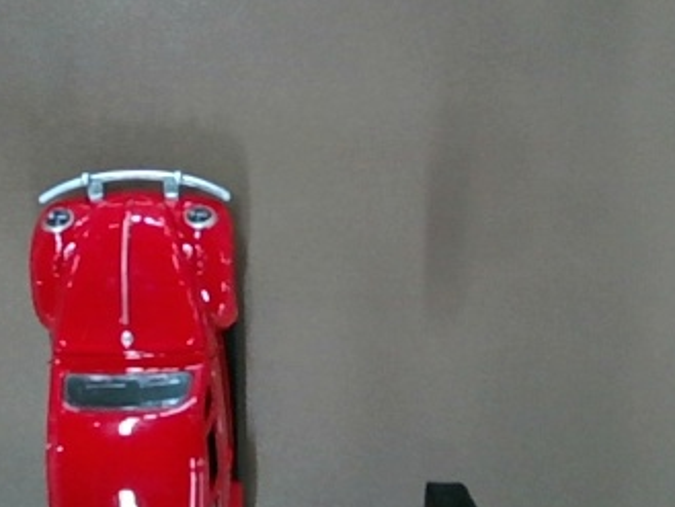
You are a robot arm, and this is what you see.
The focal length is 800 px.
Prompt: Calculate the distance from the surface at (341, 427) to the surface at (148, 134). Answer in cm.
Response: About 8.7 cm.

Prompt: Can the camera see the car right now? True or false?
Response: True.

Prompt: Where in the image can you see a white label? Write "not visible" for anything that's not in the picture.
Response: not visible

